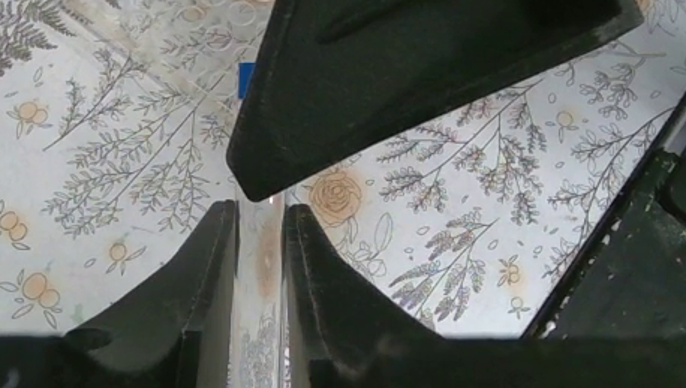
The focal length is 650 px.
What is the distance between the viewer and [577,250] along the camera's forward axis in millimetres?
353

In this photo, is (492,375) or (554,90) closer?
(492,375)

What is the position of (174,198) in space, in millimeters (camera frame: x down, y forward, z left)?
(2, 329, 88)

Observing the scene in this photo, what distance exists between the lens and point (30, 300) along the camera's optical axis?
0.30 meters

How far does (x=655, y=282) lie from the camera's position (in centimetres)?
35.1

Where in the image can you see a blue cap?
(246, 80)

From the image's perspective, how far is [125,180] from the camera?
1.072ft

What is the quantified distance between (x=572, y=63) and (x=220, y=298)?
1.109ft

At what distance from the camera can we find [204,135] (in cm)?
34.0

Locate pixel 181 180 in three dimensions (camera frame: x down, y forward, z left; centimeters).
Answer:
(-0.7, 33.1, 8.5)

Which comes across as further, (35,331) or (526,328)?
(526,328)

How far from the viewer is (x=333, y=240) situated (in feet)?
1.10

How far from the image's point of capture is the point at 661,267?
354 millimetres

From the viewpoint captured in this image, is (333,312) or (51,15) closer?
(333,312)

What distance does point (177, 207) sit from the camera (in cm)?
32.8

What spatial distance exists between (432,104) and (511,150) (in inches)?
9.81

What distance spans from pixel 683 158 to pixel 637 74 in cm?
5.5

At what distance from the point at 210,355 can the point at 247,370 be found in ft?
0.78
